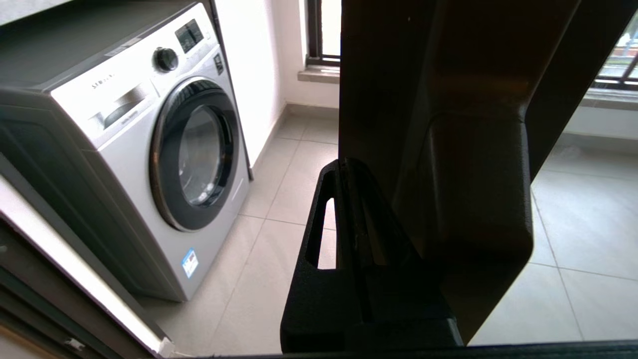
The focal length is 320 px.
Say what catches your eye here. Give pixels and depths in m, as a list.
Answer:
- washing machine (165, 149): 0.848 m

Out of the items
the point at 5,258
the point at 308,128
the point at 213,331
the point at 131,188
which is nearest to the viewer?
the point at 5,258

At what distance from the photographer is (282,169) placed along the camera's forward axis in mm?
1640

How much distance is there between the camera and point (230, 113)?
3.735 ft

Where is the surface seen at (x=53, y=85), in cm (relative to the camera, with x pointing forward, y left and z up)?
(59.0, 50.3, 17.8)

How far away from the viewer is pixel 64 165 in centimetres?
71.5

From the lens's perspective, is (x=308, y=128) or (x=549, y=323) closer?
(x=549, y=323)

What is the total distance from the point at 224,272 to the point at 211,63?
761mm

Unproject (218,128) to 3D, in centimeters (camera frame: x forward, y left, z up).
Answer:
(111.5, 36.1, 18.3)

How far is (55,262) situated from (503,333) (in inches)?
48.51

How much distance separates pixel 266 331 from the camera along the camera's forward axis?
1.075m

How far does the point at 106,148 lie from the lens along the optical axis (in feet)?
2.285

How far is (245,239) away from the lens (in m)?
1.339

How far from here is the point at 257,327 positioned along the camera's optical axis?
42.84 inches

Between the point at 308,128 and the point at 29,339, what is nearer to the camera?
the point at 29,339

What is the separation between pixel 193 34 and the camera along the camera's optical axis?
919 millimetres

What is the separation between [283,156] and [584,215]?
1.395 m

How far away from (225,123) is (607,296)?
146.1 centimetres
